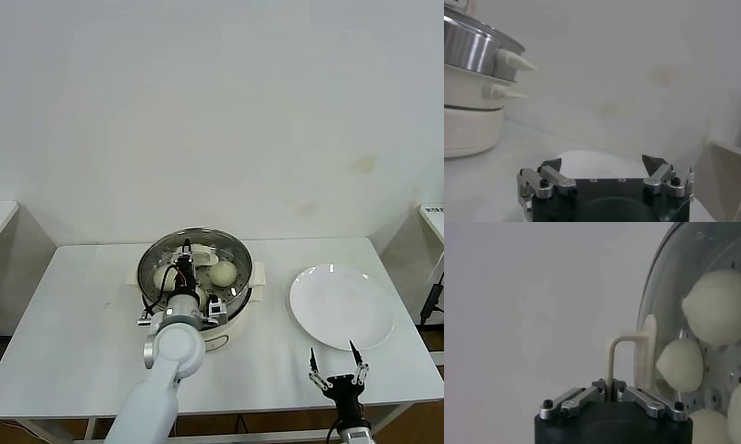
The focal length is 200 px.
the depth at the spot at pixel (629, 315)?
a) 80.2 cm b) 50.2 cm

b

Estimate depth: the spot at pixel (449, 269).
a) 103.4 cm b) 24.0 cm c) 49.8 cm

c

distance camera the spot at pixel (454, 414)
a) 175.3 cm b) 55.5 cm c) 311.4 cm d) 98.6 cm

b

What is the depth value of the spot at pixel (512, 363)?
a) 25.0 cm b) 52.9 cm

b

